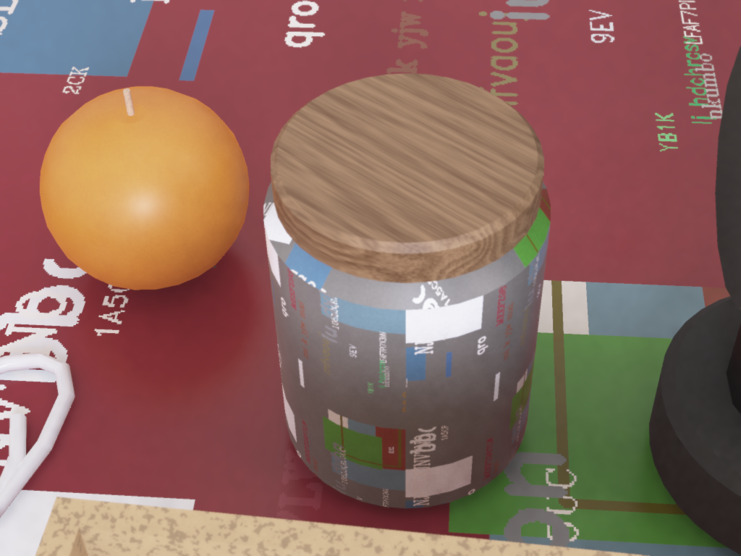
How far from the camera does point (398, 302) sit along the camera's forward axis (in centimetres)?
33.2

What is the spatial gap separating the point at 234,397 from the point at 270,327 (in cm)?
3.5

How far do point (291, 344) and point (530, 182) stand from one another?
88 mm

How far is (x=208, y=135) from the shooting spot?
0.445 meters

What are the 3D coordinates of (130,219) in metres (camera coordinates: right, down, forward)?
(-0.083, -0.020, 0.430)

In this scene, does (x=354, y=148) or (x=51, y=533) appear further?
(x=354, y=148)

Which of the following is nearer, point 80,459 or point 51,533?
point 51,533

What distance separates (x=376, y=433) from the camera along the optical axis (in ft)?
1.225

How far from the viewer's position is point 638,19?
0.598 metres

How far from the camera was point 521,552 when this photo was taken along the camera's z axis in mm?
258

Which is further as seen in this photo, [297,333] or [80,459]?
[80,459]

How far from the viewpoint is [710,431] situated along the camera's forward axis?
15.09 inches

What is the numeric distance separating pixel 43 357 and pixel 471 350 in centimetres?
17.7

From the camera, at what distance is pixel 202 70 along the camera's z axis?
0.576m

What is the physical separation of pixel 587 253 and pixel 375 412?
156 mm

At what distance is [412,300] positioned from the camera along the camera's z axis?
332 mm

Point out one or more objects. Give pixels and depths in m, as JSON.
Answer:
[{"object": "jar", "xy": [407, 284], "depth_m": 0.332}]

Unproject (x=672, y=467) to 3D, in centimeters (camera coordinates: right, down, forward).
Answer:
(9.7, 6.1, 39.7)
